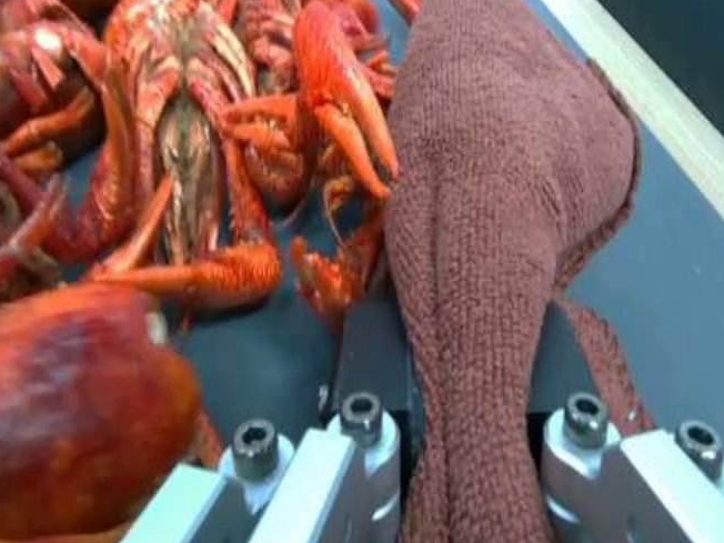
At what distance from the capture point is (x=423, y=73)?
14.0 centimetres

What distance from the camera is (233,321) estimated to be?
0.474 ft

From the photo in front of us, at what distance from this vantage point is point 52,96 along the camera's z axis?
148 mm

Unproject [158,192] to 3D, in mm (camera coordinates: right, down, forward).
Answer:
(-51, -15, 141)

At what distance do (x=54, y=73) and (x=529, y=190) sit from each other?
0.124 m

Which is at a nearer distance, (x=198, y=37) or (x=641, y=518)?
(x=641, y=518)

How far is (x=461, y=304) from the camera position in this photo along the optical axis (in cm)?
10.4

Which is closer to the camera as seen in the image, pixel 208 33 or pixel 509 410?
pixel 509 410

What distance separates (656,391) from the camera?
0.198 metres

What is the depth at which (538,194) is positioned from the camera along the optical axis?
121mm

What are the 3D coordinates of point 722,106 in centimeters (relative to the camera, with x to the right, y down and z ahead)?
(32.7, -11.3, 47.1)

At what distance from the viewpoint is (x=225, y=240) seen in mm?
150

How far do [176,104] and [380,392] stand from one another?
3.59 inches

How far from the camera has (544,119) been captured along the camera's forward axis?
0.136 m

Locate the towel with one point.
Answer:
(498, 194)

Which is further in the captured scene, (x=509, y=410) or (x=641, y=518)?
(x=509, y=410)

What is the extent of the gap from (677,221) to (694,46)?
9.97 inches

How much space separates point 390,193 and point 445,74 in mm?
32
